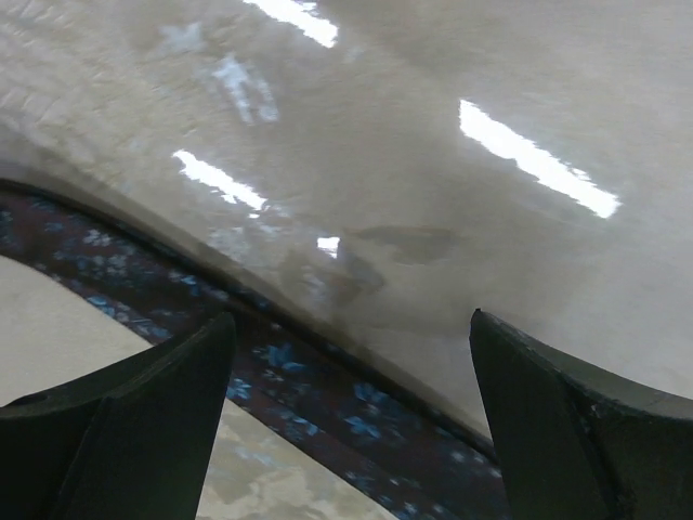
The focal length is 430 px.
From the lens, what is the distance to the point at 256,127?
0.141 metres

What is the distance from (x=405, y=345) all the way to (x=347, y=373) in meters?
0.025

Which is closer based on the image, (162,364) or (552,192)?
(162,364)

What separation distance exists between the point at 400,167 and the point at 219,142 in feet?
0.203

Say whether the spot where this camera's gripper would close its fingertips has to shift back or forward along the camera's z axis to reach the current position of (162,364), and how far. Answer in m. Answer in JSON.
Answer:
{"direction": "back", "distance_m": 0.055}

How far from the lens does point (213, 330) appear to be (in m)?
0.124

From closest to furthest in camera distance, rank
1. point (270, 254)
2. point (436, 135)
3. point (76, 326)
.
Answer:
1. point (436, 135)
2. point (270, 254)
3. point (76, 326)

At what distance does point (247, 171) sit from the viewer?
5.76 inches

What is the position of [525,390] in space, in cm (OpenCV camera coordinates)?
(4.1, 3.0, 10.3)

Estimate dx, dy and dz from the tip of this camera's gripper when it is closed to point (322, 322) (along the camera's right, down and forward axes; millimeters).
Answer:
(-11, 3, 13)

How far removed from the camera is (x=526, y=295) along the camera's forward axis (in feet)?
0.489

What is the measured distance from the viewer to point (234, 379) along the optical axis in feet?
0.549

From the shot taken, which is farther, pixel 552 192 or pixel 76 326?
pixel 76 326

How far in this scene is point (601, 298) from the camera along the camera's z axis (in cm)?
14.6

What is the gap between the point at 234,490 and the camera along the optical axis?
19.7 centimetres

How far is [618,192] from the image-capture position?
0.134 metres

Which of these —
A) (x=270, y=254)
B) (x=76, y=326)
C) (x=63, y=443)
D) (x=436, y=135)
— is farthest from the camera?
(x=76, y=326)

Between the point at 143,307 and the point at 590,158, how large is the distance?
0.163m

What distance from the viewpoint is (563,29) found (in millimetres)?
122

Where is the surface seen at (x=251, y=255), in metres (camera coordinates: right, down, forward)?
(-0.038, -0.004, 0.156)

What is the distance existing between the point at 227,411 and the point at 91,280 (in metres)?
0.076

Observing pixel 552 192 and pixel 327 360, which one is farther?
pixel 327 360

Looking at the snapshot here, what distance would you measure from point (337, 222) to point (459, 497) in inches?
4.71

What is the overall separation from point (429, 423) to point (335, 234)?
0.081 meters

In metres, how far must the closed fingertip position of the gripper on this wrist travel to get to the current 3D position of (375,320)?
0.013

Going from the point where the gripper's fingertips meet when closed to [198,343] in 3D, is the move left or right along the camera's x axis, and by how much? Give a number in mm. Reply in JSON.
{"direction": "left", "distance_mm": 40}

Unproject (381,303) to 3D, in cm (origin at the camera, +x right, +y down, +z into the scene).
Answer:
(1.0, 1.4, 15.7)
